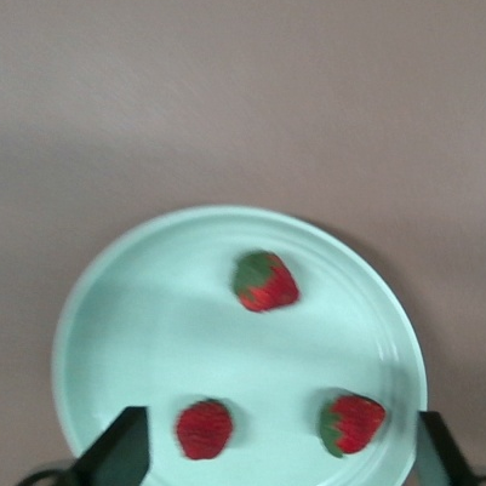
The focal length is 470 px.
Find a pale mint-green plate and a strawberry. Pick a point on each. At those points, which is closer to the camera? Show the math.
Pale mint-green plate: at (156, 335), depth ≈ 26.8 cm
Strawberry: at (264, 285), depth ≈ 23.0 cm
Depths: 23.0 < 26.8
Answer: strawberry
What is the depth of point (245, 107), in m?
0.248
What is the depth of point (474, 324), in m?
0.254
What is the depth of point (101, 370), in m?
0.267
